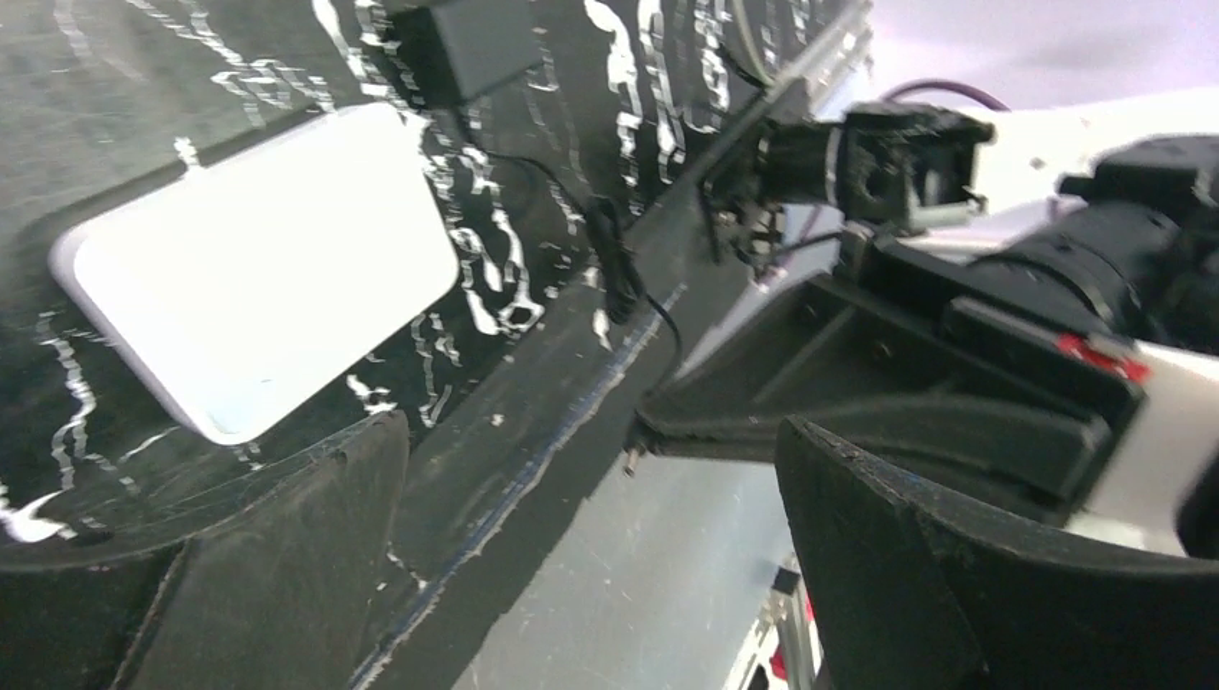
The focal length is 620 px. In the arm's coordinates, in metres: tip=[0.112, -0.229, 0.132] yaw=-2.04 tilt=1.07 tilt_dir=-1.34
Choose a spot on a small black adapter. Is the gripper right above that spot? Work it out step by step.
Small black adapter: at (467, 43)
Spot straight below the gripper: (345, 355)
Offset right in the picture ~ 0.059 m
Offset up in the picture ~ 0.104 m
Picture right, in the arm's axes = (cos(yaw), sin(yaw)) = (cos(-2.04), sin(-2.04)) = (-0.452, -0.892)
Picture up, in the arm's axes = (-sin(yaw), cos(yaw)) = (0.892, -0.452)
Move = offset right * picture right + offset up * picture up = 0.059 * (-0.452, -0.892) + 0.104 * (0.892, -0.452) = (0.066, -0.100) m
Target = tip + move = (0.112, -0.229) + (0.066, -0.100) = (0.178, -0.329) m
Distance to move = sqrt(0.066**2 + (-0.100)**2) = 0.120 m
Lined up (within 0.02 m)? 0.120 >= 0.02, so no
